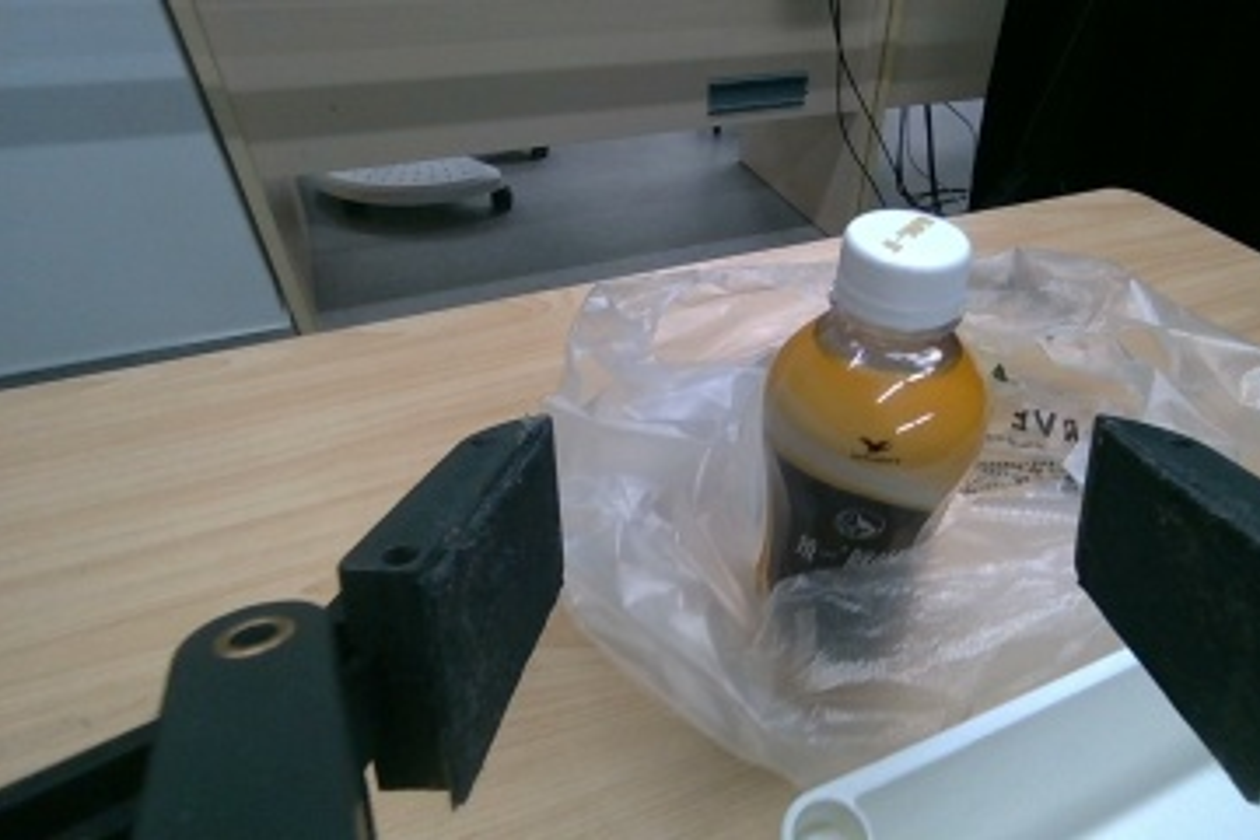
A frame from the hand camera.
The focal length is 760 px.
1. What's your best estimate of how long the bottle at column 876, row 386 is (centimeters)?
About 9.0 cm
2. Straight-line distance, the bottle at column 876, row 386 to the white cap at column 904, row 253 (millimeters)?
About 32 mm
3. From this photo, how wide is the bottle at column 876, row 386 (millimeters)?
About 56 mm
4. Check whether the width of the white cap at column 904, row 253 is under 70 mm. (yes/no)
Yes
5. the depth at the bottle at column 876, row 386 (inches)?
About 7.1 in
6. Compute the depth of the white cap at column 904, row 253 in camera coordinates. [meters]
About 0.168 m
